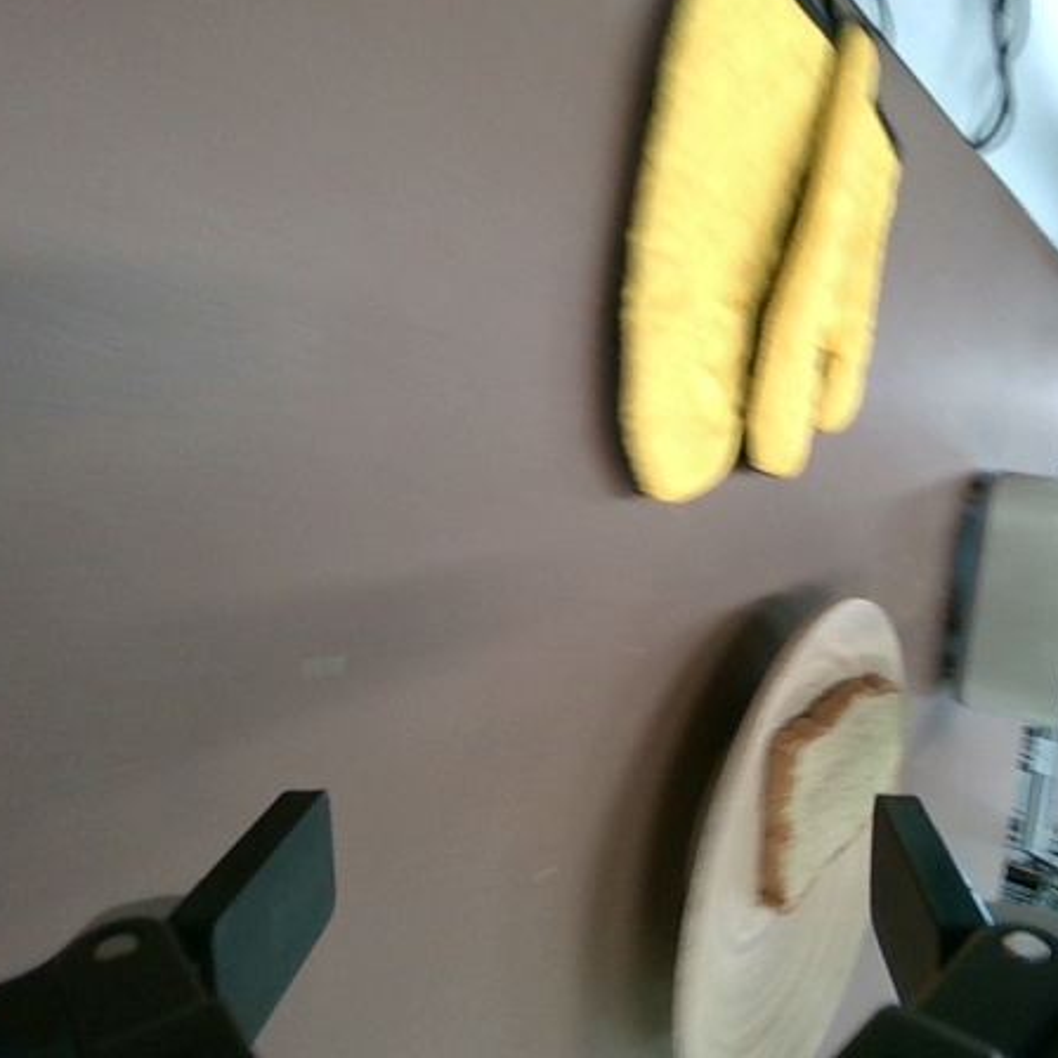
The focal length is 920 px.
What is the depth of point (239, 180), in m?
0.218
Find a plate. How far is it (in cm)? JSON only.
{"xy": [759, 985], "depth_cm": 53.8}
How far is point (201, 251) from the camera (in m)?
0.213
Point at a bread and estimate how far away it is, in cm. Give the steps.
Pixel: (832, 756)
Opposite edges: (760, 880), (882, 678)
Size in the image = √((882 - 760)² + (880 - 678)²) = 236 px
Actual size ≈ 14.6 cm
Distance = focal length · actual size / size in the image = 920 · 14.6 / 236 = 56.9 cm
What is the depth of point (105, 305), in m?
0.196
